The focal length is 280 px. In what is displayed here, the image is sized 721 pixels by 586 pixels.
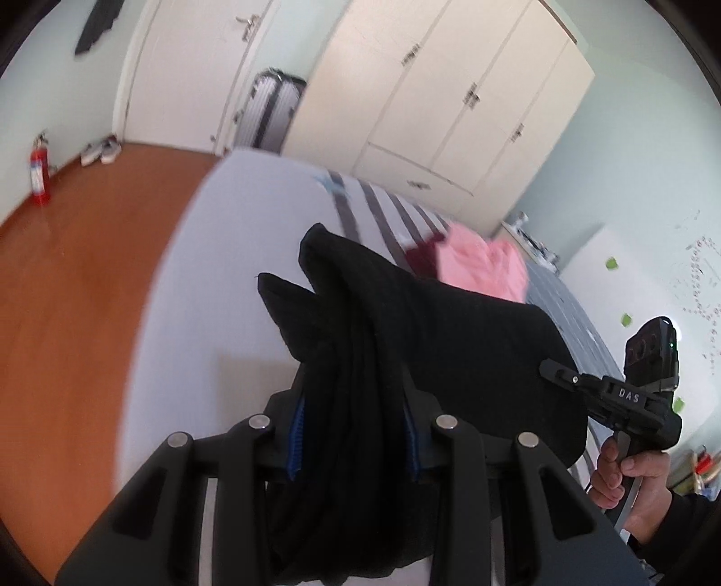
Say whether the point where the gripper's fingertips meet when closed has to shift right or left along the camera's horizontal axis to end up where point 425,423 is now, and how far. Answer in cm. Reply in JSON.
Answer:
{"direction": "right", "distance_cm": 2.3}

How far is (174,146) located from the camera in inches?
58.18

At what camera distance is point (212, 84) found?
1.245 m

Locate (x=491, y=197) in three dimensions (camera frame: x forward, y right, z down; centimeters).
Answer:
(164.5, 94.4, -67.7)

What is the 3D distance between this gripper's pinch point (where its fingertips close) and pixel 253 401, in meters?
0.177

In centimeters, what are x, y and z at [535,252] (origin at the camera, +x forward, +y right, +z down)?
(155.3, 121.2, -29.4)

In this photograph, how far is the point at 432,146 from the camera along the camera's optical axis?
1344 mm

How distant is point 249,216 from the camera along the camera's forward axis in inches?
18.34

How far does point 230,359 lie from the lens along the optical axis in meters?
0.277

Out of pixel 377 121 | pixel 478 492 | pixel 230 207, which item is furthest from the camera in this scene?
pixel 377 121

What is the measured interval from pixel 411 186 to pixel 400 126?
1.241 feet

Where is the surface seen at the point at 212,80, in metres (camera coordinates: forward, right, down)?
(1.221, -0.921, -1.408)

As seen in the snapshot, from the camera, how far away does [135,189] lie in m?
1.079

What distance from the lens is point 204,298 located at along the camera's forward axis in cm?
31.1

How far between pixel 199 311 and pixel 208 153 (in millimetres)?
1912

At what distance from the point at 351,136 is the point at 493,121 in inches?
33.46

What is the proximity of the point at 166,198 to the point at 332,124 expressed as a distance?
0.941 meters

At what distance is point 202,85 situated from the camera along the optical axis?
122.5 cm

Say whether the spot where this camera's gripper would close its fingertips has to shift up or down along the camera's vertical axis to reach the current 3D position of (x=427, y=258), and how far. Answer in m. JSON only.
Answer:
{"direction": "up", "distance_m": 0.114}

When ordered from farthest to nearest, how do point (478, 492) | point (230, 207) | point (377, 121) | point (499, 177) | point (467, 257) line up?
1. point (499, 177)
2. point (377, 121)
3. point (467, 257)
4. point (230, 207)
5. point (478, 492)

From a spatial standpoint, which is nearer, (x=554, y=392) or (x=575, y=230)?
(x=554, y=392)

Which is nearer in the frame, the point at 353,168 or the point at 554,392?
the point at 554,392

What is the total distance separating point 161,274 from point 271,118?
1337mm

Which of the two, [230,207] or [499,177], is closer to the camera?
[230,207]

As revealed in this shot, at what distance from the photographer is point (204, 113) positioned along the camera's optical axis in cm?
137.9

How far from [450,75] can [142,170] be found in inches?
72.31

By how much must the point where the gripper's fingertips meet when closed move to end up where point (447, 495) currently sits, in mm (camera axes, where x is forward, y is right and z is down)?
(-80, 22, 12)
